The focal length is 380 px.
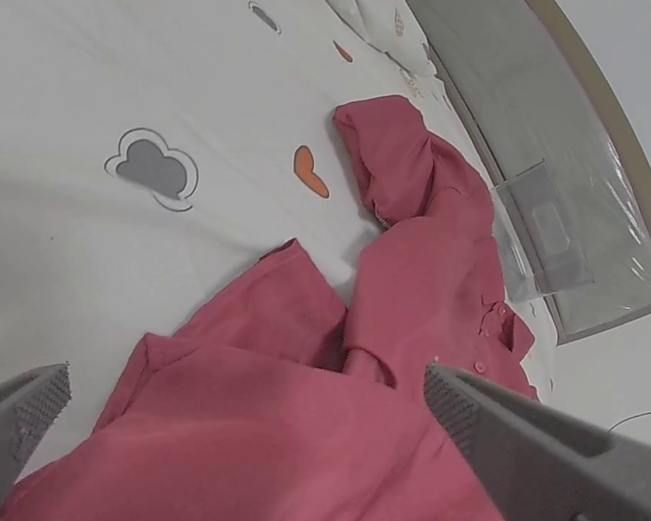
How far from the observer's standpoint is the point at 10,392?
0.063 metres

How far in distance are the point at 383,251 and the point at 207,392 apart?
16.5 centimetres

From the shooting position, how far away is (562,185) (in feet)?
3.121

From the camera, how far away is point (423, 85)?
778 mm

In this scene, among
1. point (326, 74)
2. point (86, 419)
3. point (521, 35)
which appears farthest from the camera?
point (521, 35)

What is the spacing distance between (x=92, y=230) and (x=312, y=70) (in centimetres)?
29.4

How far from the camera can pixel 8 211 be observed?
0.102m

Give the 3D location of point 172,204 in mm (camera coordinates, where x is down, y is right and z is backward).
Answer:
(-25, -71, -164)

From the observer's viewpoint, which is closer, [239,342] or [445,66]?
[239,342]

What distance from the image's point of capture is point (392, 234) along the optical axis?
28.1 cm

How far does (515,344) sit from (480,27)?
3.008ft

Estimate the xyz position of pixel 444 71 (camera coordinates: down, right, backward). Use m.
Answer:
(-0.534, 0.371, -1.020)

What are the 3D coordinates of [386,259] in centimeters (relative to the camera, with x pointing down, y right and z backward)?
(-0.1, 4.1, -25.8)

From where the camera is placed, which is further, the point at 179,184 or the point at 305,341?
the point at 305,341

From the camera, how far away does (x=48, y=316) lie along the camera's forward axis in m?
0.108

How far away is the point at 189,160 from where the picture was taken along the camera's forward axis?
0.591 feet

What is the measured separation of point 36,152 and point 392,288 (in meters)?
0.206

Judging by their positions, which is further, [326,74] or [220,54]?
[326,74]

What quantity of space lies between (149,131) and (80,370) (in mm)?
116

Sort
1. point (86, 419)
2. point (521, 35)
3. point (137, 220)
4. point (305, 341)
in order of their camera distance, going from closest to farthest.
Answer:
point (86, 419)
point (137, 220)
point (305, 341)
point (521, 35)

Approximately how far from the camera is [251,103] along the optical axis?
24.4cm

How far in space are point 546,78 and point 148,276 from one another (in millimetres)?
1115

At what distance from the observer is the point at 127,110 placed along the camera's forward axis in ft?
0.514
